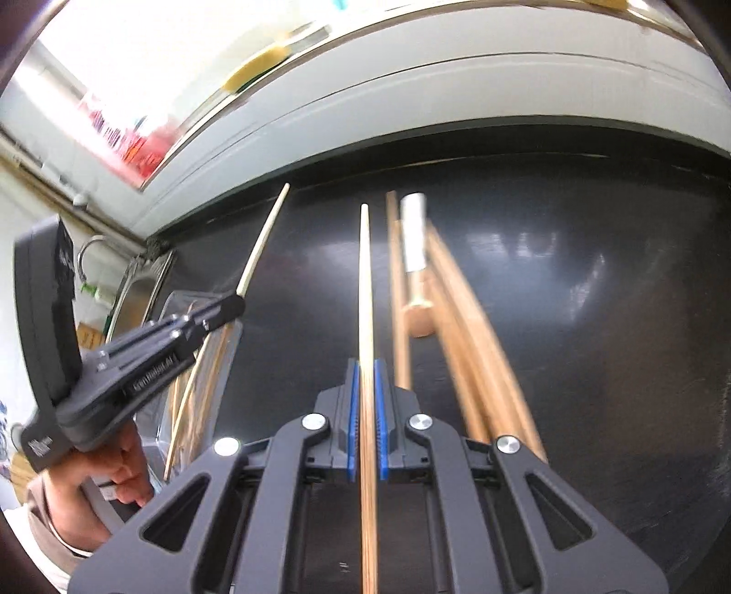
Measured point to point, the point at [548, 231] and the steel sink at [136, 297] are one thousand one hundred twenty millimetres apart.
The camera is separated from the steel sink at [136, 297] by seven hundred forty-four millimetres.
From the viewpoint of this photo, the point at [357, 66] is two hundred ten millimetres away.
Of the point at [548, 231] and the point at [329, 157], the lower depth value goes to the point at [548, 231].
